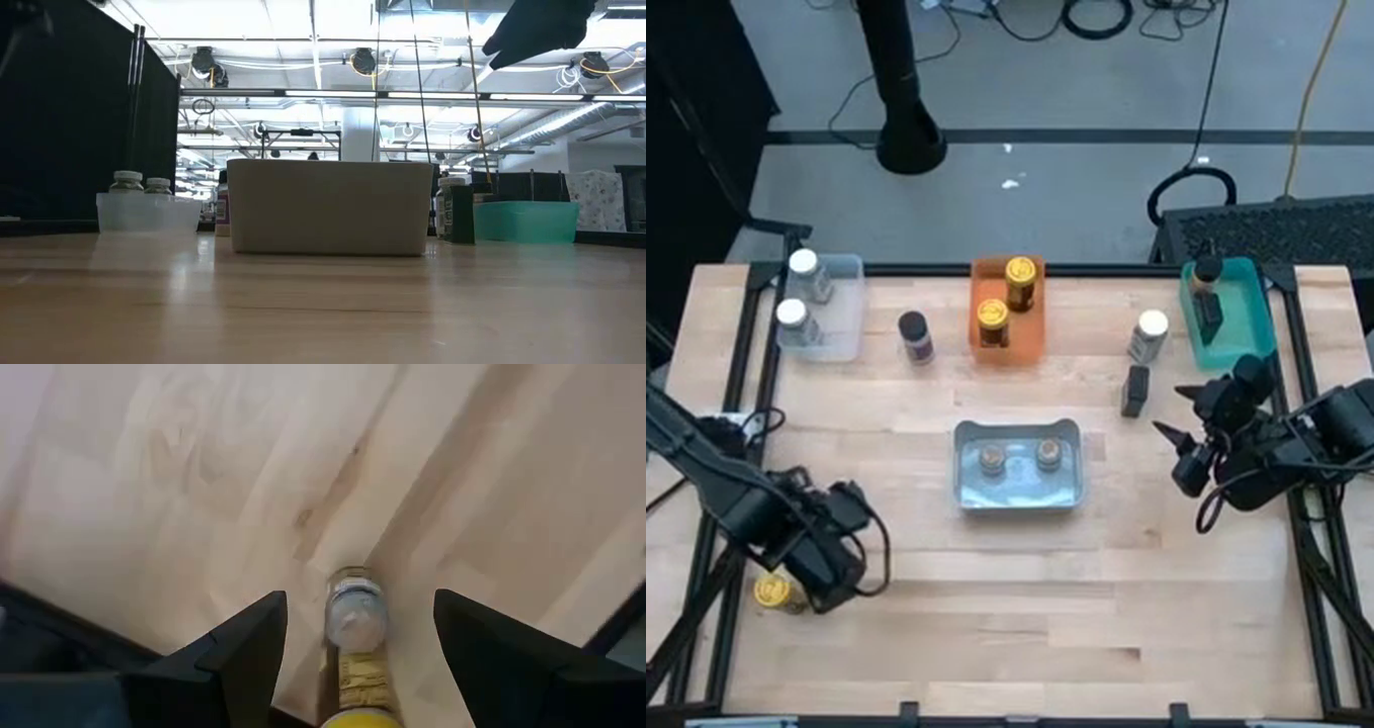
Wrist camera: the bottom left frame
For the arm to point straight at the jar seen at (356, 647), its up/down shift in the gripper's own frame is 6.5 cm down.
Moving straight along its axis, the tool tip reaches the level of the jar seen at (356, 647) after 6.6 cm.
